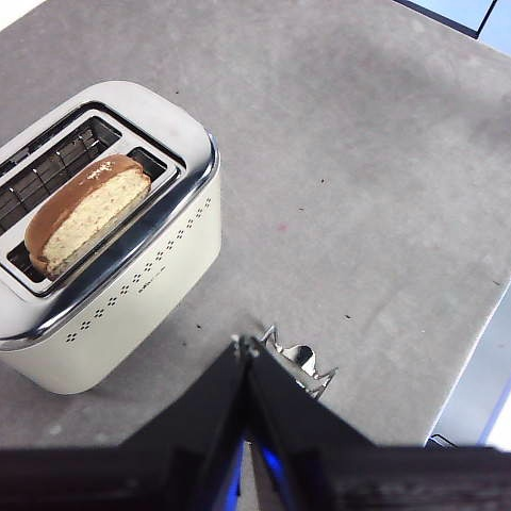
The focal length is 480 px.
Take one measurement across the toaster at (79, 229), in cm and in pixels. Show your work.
True span: about 21.7 cm
Edges: (0, 148), (164, 317)
Span in the image = sqrt((164 - 0)^2 + (317 - 148)^2) = 235 px
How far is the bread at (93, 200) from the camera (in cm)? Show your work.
True span: about 10.9 cm
Edges: (30, 260), (136, 162)
Span in the image = sqrt((136 - 30)^2 + (260 - 162)^2) = 144 px
Distance = focal length * true span / span in the image = 480 * 10.9 / 144 = 36.3 cm
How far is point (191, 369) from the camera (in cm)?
50.8
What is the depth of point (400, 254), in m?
0.58
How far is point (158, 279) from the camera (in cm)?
43.2
